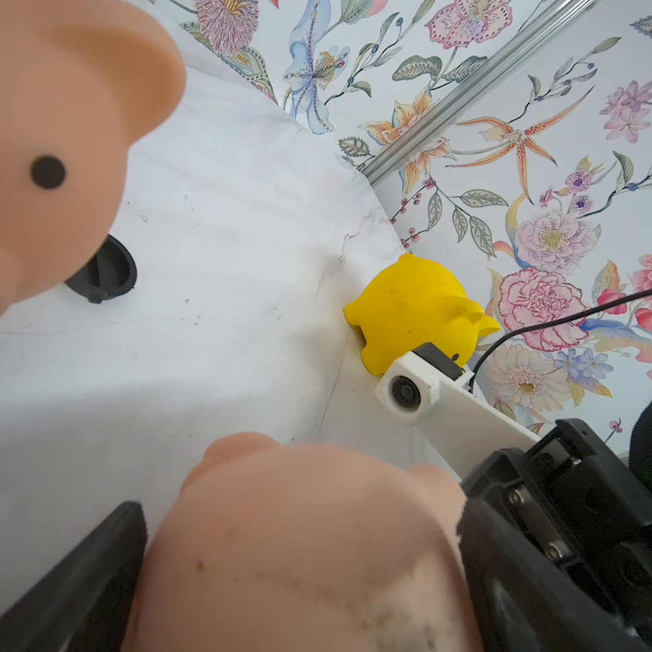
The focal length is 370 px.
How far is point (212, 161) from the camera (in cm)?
30.5
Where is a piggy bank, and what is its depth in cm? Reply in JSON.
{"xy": [303, 553], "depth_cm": 7.2}
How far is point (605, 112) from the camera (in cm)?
63.0
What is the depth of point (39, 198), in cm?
8.0
